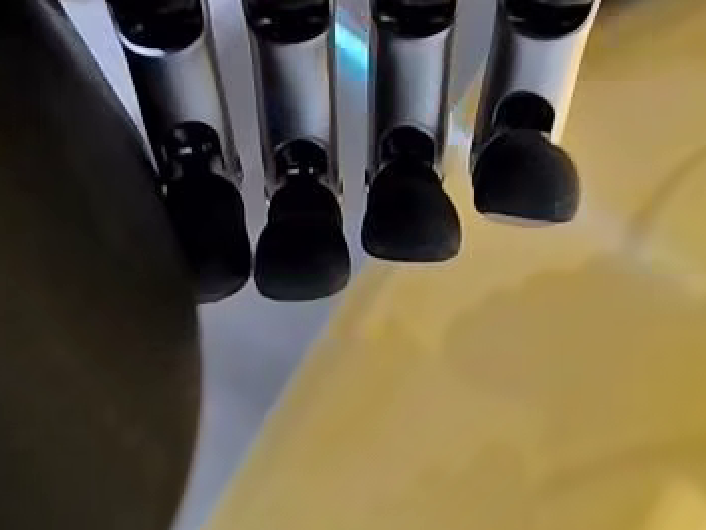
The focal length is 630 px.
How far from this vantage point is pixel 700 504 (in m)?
0.17

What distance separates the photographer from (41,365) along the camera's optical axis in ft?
0.20

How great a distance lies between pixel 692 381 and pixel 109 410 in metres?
0.18

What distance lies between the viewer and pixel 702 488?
0.17 meters

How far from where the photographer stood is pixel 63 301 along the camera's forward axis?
0.213 ft

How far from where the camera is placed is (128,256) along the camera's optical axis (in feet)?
0.24

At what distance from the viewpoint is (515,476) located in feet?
0.73

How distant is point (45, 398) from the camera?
63 millimetres

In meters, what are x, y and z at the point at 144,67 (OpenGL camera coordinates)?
(-0.030, 0.028, -0.093)

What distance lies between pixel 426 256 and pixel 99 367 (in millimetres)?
68

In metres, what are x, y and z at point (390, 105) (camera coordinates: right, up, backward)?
(0.007, 0.029, -0.117)

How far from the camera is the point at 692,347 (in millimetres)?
196

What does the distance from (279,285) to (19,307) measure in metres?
0.06

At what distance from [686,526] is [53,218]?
180mm

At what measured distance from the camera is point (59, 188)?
6.5 centimetres

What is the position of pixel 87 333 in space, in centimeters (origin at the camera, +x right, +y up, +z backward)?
(-2.8, -0.7, -6.8)
